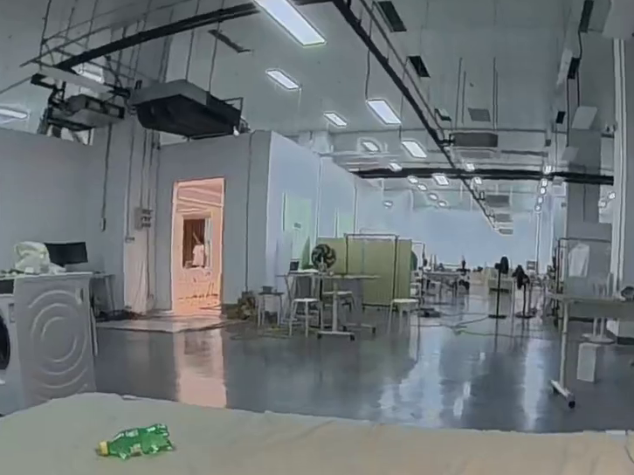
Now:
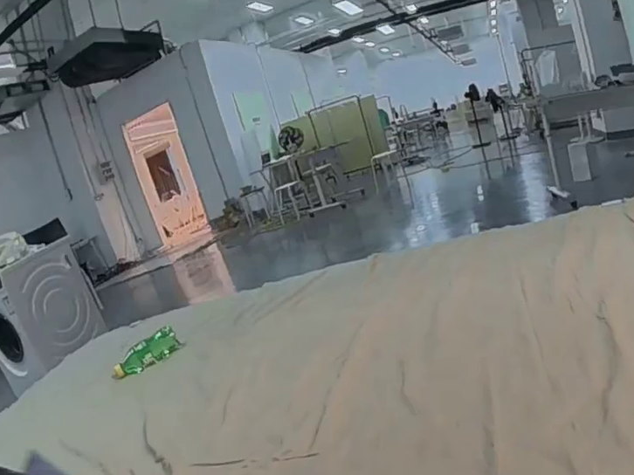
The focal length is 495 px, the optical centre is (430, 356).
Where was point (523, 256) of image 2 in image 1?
[523, 472]
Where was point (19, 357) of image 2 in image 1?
[3, 365]
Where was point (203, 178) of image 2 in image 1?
[230, 262]
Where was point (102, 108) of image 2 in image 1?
[163, 158]
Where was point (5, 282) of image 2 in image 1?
[17, 289]
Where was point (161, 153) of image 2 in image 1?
[199, 221]
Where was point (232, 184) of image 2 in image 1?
[255, 279]
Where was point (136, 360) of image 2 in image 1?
[124, 445]
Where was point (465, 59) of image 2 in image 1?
[504, 228]
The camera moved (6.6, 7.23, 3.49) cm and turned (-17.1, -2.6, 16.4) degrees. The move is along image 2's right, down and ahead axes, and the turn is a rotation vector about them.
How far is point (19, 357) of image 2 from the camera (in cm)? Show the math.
Same point in image 1: (3, 365)
Lens distortion: too large to triangulate
Depth by eye ≈ 230.1 cm
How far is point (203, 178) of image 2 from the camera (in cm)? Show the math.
Same point in image 1: (230, 262)
Lens distortion: too large to triangulate
Depth by eye ≈ 683.2 cm
